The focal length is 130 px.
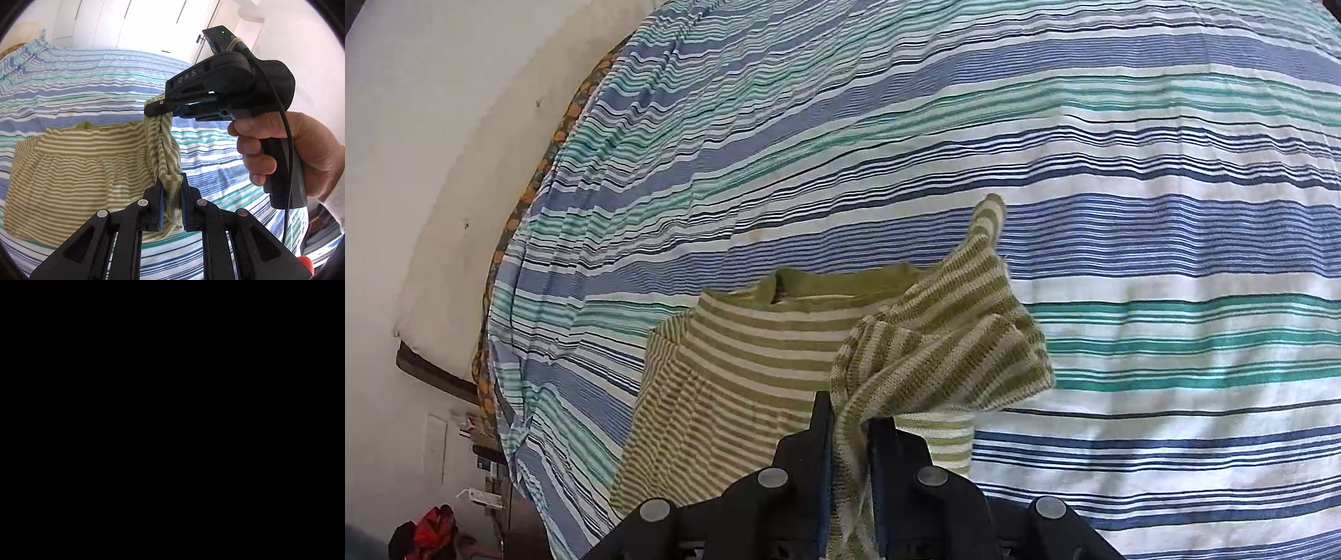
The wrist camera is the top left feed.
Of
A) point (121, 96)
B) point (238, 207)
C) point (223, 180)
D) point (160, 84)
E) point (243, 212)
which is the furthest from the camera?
point (160, 84)

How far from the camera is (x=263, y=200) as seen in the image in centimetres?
26.5

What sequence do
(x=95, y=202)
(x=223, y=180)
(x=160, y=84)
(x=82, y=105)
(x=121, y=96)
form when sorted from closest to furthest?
(x=95, y=202)
(x=223, y=180)
(x=82, y=105)
(x=121, y=96)
(x=160, y=84)

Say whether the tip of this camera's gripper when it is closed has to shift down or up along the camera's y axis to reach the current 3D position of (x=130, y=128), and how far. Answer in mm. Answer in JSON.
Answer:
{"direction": "up", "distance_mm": 66}

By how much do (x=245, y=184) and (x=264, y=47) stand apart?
2.749m

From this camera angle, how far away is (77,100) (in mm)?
337

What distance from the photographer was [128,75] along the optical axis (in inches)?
22.44

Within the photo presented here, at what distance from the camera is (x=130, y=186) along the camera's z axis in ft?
0.709

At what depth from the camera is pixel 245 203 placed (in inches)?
9.91

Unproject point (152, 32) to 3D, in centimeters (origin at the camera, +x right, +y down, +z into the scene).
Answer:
(-27.9, -168.7, 150.9)

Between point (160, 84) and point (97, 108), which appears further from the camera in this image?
point (160, 84)

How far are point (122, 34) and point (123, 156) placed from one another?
82.79 inches

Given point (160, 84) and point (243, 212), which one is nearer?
point (243, 212)

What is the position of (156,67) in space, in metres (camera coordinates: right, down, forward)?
(-0.099, -0.498, 0.790)

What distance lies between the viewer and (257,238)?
0.043m

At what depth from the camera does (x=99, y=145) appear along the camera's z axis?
25.1 cm

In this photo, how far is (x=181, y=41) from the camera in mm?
1743

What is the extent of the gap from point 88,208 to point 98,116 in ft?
0.787

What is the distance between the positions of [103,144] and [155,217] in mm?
232

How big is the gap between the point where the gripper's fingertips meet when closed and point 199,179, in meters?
0.158

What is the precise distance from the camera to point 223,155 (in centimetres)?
34.8

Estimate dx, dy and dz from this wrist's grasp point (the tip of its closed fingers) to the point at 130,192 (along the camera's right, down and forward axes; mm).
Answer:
(-69, 52, 77)

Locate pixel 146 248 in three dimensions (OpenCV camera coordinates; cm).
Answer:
(-3.6, 15.3, 14.2)

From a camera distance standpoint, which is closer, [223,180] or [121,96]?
[223,180]

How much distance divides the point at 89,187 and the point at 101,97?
12.30 inches

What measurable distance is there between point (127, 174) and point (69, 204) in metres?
0.123

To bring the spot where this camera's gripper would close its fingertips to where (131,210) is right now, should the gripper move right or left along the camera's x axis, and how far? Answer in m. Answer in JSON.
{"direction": "left", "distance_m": 0.023}
